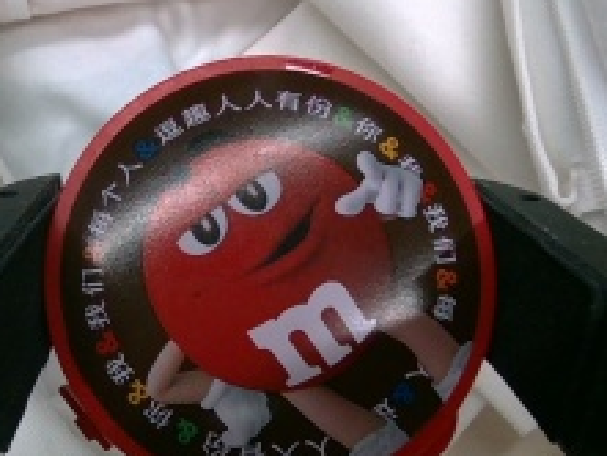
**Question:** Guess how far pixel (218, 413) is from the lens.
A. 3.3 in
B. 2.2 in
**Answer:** A

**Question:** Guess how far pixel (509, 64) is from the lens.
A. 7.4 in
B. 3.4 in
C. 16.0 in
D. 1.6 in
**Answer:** A

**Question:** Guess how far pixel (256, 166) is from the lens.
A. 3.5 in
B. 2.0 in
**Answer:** A

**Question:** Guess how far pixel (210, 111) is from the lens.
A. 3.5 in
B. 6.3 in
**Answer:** A

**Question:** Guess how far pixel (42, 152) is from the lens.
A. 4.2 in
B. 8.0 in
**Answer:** B

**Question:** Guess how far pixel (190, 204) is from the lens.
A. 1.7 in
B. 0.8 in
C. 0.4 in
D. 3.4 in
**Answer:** D

